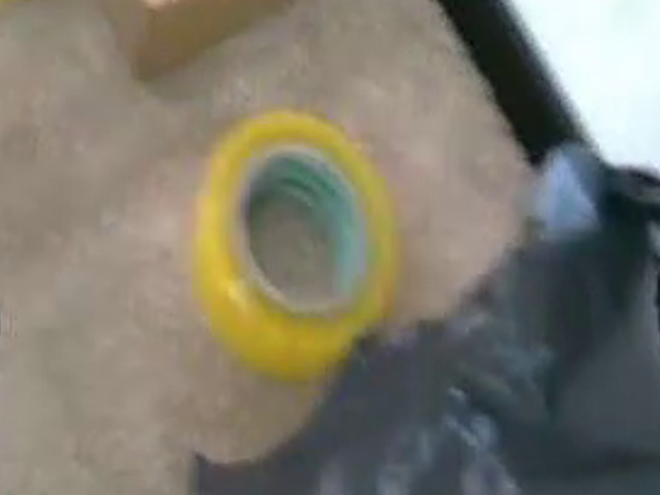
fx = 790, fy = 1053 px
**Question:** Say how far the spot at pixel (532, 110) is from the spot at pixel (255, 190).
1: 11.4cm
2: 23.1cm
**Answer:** 2

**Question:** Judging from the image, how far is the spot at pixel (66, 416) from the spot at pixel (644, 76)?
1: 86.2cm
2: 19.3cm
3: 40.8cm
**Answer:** 3

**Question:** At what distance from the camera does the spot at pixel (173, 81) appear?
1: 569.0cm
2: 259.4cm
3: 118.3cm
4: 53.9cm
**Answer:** 4

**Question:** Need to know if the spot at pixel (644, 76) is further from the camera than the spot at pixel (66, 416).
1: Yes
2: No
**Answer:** 1

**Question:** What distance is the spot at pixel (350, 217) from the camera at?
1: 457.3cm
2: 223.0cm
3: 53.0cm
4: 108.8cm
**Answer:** 3

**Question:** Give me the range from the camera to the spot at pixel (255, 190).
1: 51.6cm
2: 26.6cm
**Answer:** 1

